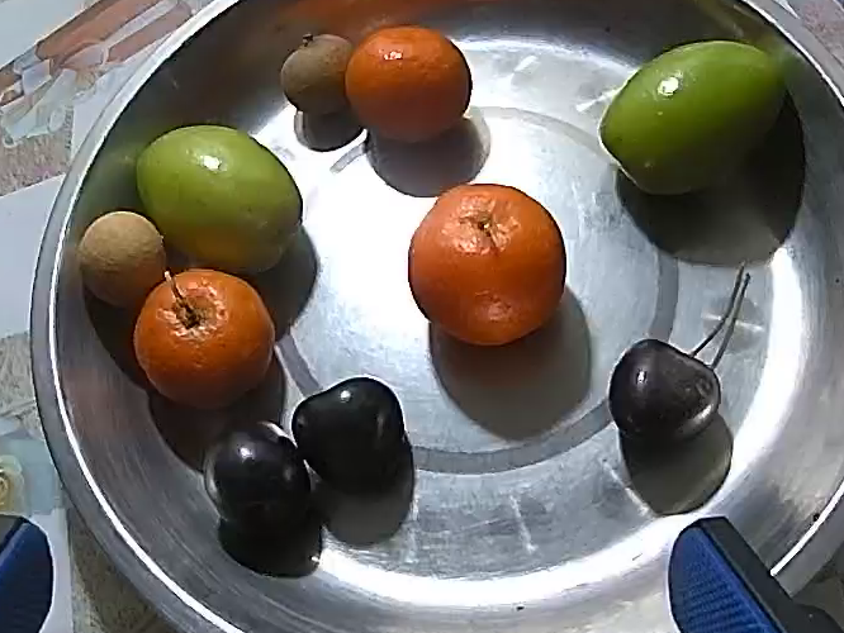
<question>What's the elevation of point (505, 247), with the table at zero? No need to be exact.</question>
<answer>33 mm</answer>
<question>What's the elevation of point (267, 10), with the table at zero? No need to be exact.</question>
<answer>24 mm</answer>
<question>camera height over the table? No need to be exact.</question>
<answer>192 mm</answer>
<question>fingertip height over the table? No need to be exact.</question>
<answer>62 mm</answer>
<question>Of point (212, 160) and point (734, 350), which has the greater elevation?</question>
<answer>point (212, 160)</answer>
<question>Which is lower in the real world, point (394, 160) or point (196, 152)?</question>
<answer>point (394, 160)</answer>
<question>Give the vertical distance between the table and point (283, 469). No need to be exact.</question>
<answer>21 mm</answer>
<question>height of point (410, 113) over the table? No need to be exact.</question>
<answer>18 mm</answer>
